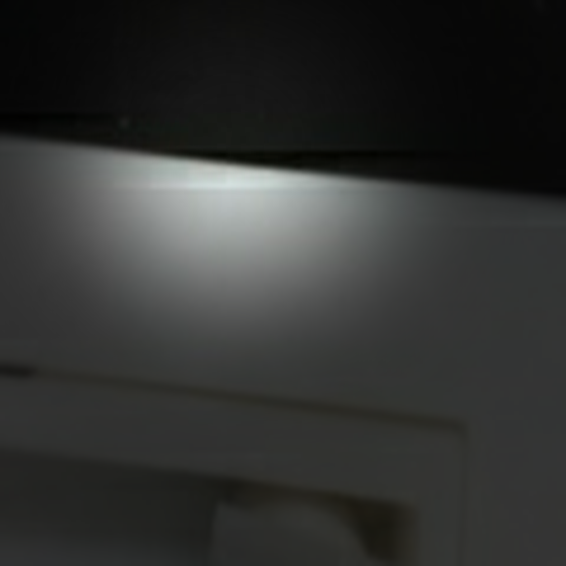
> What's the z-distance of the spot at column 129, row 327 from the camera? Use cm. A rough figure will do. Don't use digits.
twelve centimetres
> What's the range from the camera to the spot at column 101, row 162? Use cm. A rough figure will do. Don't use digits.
eleven centimetres
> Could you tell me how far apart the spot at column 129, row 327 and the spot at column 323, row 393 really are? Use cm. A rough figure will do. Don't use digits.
three centimetres
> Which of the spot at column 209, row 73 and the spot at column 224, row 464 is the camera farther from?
the spot at column 209, row 73
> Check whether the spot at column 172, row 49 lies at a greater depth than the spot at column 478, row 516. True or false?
true
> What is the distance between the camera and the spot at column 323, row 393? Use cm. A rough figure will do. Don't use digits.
twelve centimetres
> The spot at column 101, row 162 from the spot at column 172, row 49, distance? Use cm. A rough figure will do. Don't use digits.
three centimetres
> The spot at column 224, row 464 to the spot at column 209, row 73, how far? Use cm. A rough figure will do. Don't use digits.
five centimetres
